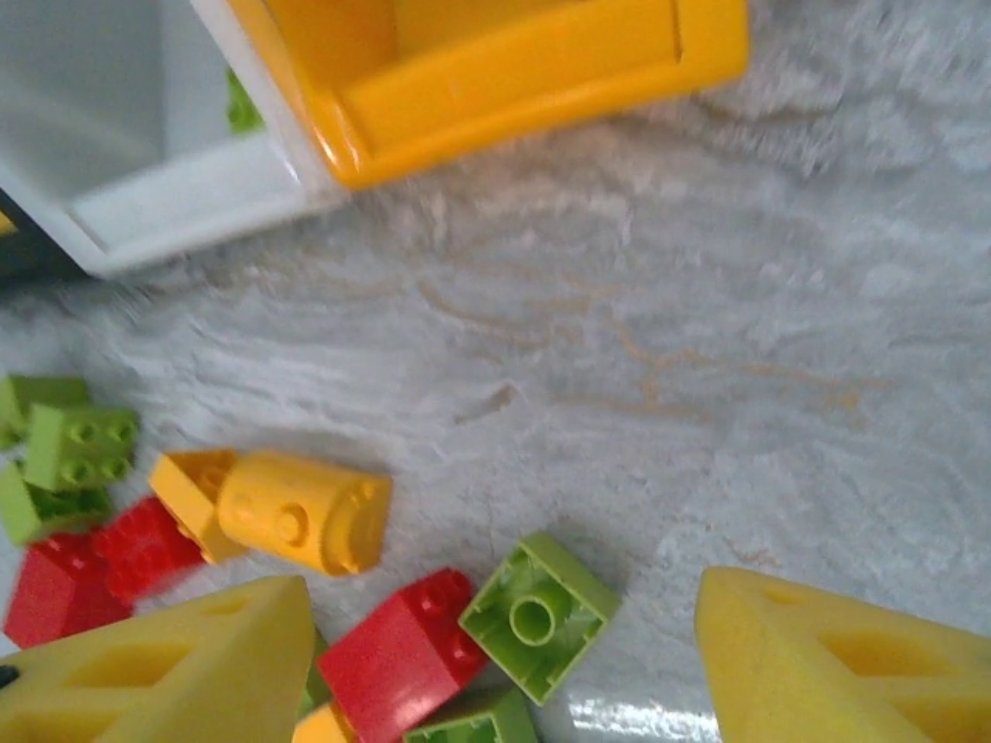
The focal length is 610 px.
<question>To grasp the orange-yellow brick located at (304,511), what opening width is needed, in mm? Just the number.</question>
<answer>32</answer>
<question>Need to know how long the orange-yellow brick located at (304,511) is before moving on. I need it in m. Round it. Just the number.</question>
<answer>0.06</answer>
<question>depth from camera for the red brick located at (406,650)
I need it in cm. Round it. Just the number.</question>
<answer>17</answer>
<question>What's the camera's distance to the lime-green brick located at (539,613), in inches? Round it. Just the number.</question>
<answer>7</answer>
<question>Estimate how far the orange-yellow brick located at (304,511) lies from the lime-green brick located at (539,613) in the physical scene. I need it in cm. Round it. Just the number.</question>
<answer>8</answer>
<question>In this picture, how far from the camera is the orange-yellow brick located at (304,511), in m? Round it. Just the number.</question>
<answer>0.19</answer>
